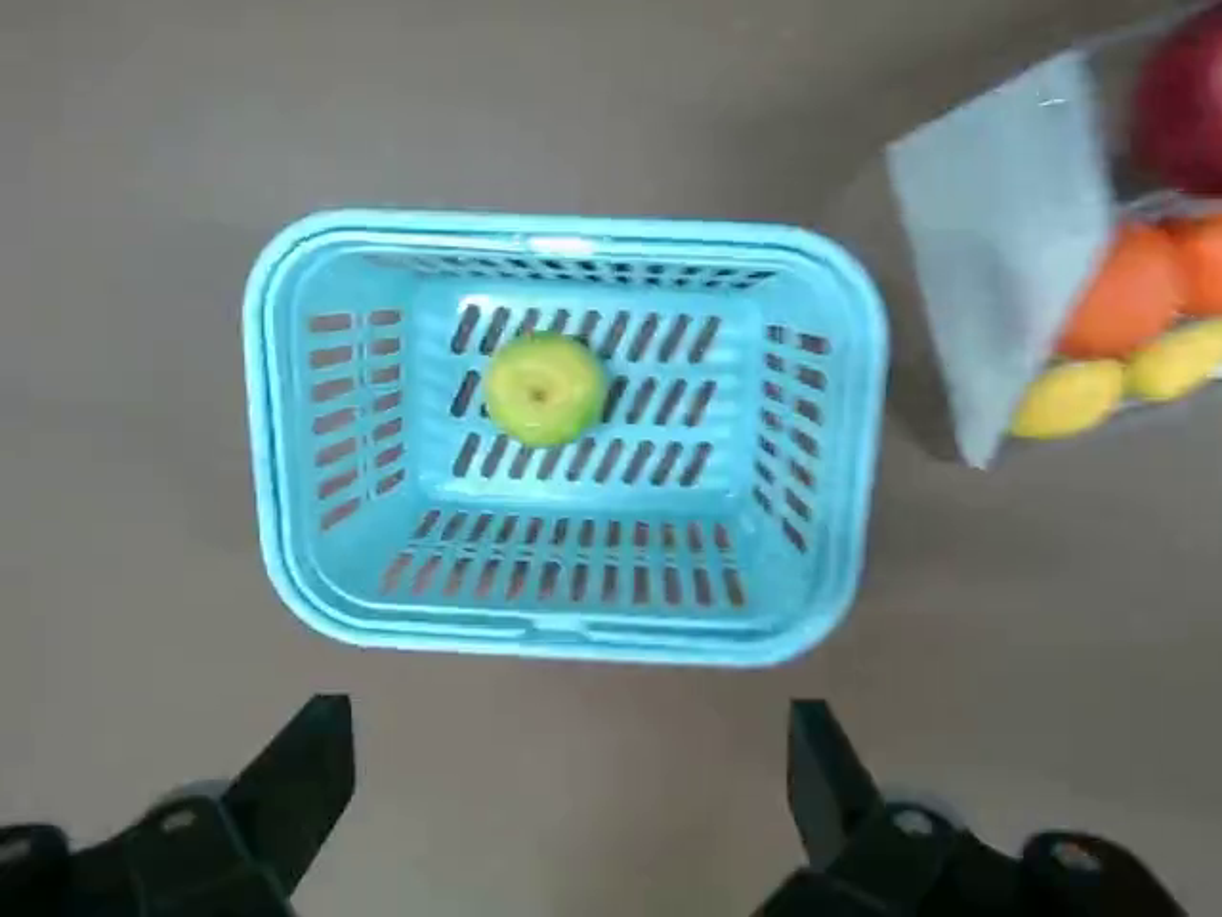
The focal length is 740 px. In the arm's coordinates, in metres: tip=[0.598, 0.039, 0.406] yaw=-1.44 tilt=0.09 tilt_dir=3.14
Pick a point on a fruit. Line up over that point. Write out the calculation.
Fruit: at (545, 386)
Where the gripper would land: (619, 416)
Offset right in the picture ~ -0.046 m
Offset up in the picture ~ 0.030 m
Picture right, in the arm's axes = (cos(yaw), sin(yaw)) = (cos(-1.44), sin(-1.44)) = (0.130, -0.991)
Picture up, in the arm's axes = (-sin(yaw), cos(yaw)) = (0.991, 0.130)
Move = offset right * picture right + offset up * picture up = -0.046 * (0.130, -0.991) + 0.030 * (0.991, 0.130) = (0.024, 0.049) m
Target = tip + move = (0.598, 0.039) + (0.024, 0.049) = (0.622, 0.088) m
Distance to move = sqrt(0.024**2 + 0.049**2) = 0.055 m
Already lined up (within 0.02 m)? 0.055 >= 0.02, so no
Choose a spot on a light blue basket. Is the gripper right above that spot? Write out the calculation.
Light blue basket: at (694, 533)
Where the gripper would land: (619, 416)
Offset right in the picture ~ 0.055 m
Offset up in the picture ~ -0.081 m
Picture right, in the arm's axes = (cos(yaw), sin(yaw)) = (cos(-1.44), sin(-1.44)) = (0.130, -0.991)
Picture up, in the arm's axes = (-sin(yaw), cos(yaw)) = (0.991, 0.130)
Move = offset right * picture right + offset up * picture up = 0.055 * (0.130, -0.991) + (-0.081) * (0.991, 0.130) = (-0.073, -0.065) m
Target = tip + move = (0.598, 0.039) + (-0.073, -0.065) = (0.525, -0.026) m
Distance to move = sqrt((-0.073)**2 + (-0.065)**2) = 0.098 m
Lined up (within 0.02 m)? 0.098 >= 0.02, so no
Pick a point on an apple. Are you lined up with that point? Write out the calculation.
Apple: at (1177, 100)
Where the gripper would land: (619, 416)
Offset right in the picture ~ 0.222 m
Offset up in the picture ~ 0.159 m
Picture right, in the arm's axes = (cos(yaw), sin(yaw)) = (cos(-1.44), sin(-1.44)) = (0.130, -0.991)
Picture up, in the arm's axes = (-sin(yaw), cos(yaw)) = (0.991, 0.130)
Move = offset right * picture right + offset up * picture up = 0.222 * (0.130, -0.991) + 0.159 * (0.991, 0.130) = (0.186, -0.199) m
Target = tip + move = (0.598, 0.039) + (0.186, -0.199) = (0.784, -0.160) m
Distance to move = sqrt(0.186**2 + (-0.199)**2) = 0.272 m
Lined up (within 0.02 m)? 0.272 >= 0.02, so no
